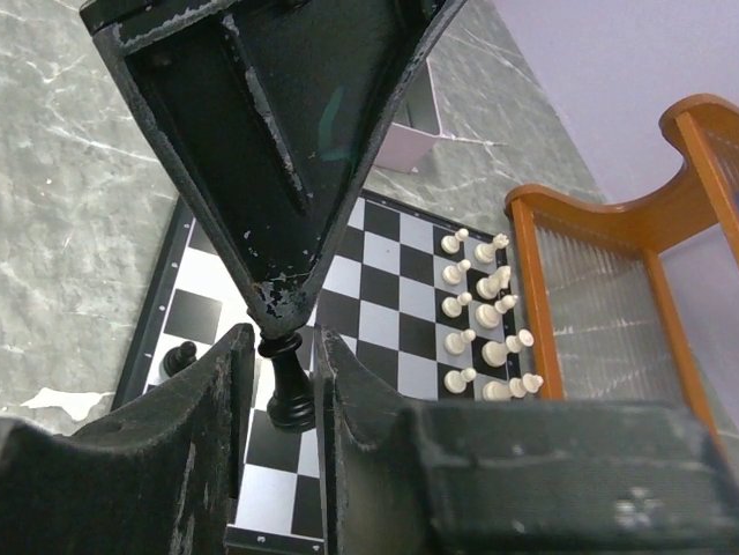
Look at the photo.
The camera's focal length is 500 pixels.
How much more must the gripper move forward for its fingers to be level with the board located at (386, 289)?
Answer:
0.153 m
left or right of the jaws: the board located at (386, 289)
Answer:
right
